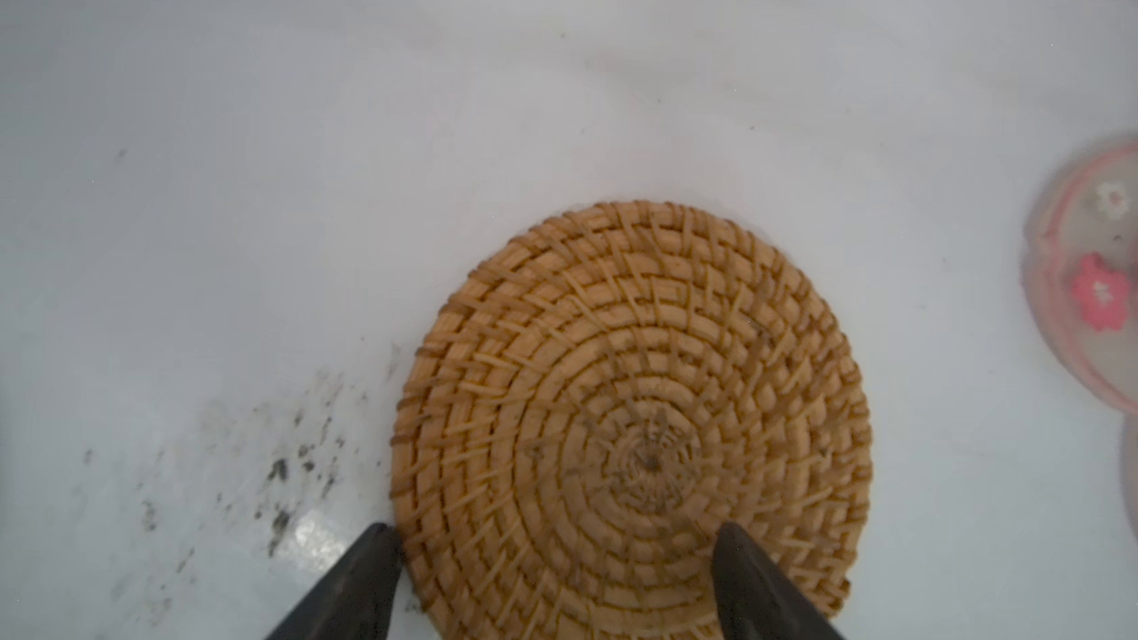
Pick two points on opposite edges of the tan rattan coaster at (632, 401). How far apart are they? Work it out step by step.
Actual size ≈ 10.8 cm
Edge pixels: (393, 455), (869, 455)
Size in pixels = 869 - 393 = 476 px
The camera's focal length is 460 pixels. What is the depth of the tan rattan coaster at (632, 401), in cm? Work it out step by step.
Distance = focal length · actual size / size in pixels = 460 · 10.8 / 476 = 10.4 cm
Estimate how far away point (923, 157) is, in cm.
11.3
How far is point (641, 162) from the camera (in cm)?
10.6
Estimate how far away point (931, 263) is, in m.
0.112
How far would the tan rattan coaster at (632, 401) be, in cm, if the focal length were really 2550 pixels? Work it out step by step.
Distance = focal length · actual size / size in pixels = 2550 · 10.8 / 476 = 57.9 cm
